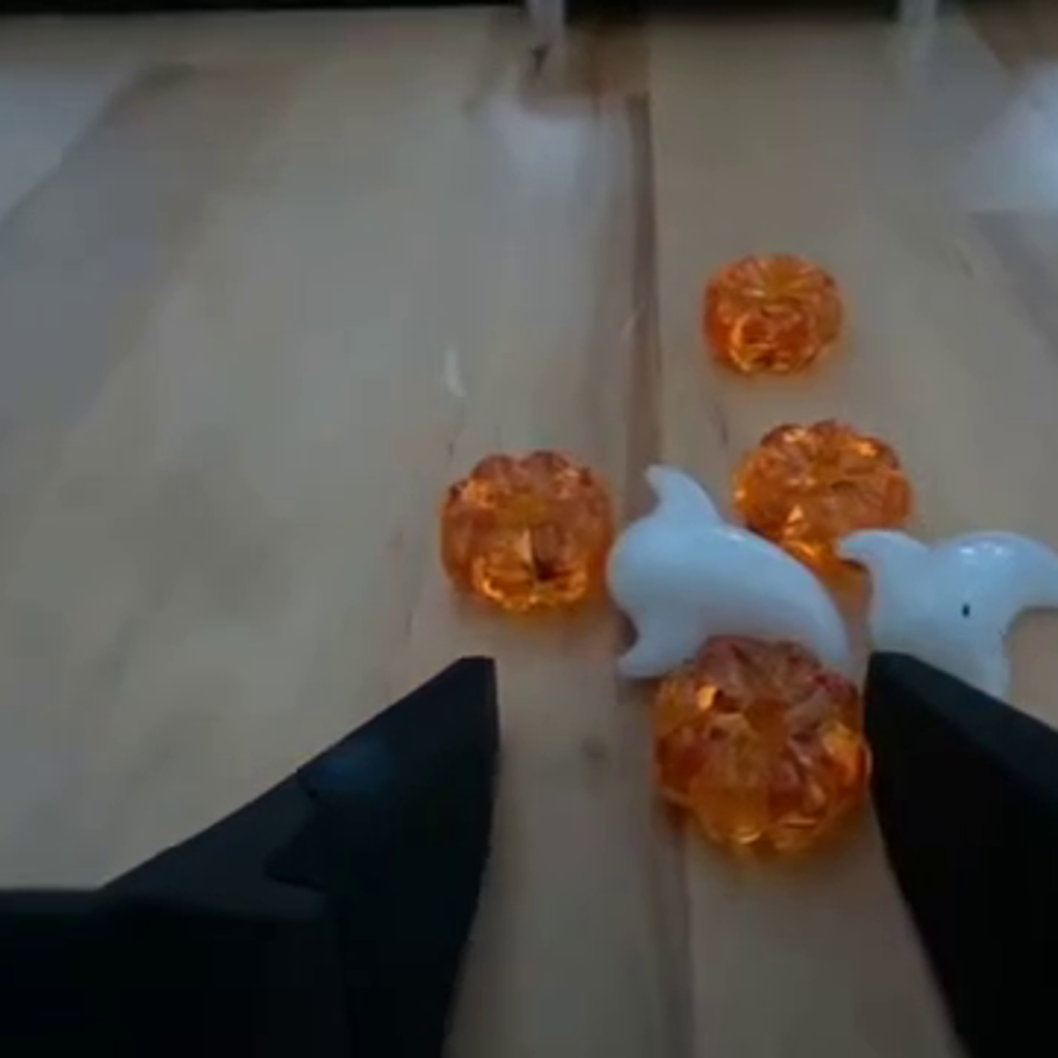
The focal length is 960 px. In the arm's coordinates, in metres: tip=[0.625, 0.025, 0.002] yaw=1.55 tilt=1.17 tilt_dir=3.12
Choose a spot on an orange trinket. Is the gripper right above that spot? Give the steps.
Orange trinket: at (756, 739)
Where the gripper would land: (680, 697)
Gap right in the picture ≈ 0.007 m
Gap up in the picture ≈ -0.009 m
Picture right, in the arm's axes = (cos(yaw), sin(yaw)) = (cos(1.55), sin(1.55)) = (0.021, 1.000)
Picture up, in the arm's axes = (-sin(yaw), cos(yaw)) = (-1.000, 0.021)
Move = gap right × picture right + gap up × picture up = 0.007 × (0.021, 1.000) + (-0.009) × (-1.000, 0.021) = (0.009, 0.007) m
Goal = tip + move = (0.625, 0.025) + (0.009, 0.007) = (0.634, 0.032) m
Length of the move = √(0.009² + 0.007²) = 0.011 m
Lined up (within 0.02 m)? 0.011 < 0.02, so yes
